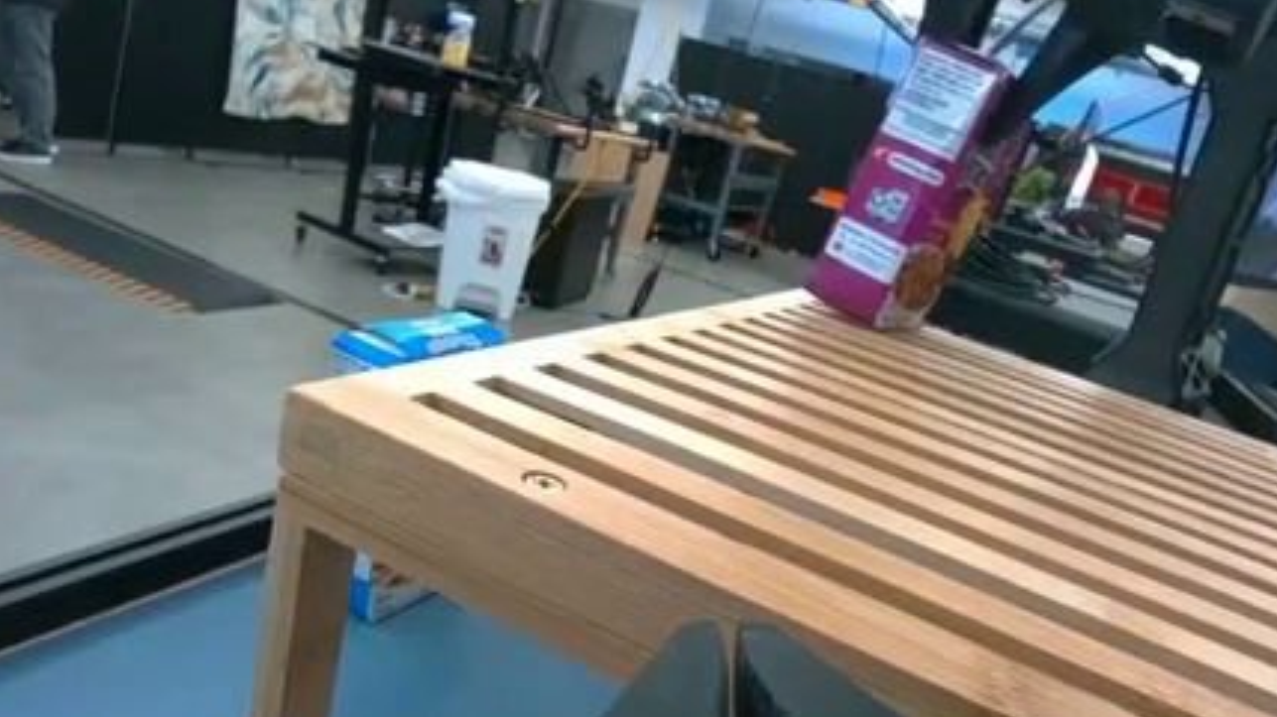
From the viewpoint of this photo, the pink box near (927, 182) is 39 cm away.
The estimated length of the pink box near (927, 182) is 11 cm.
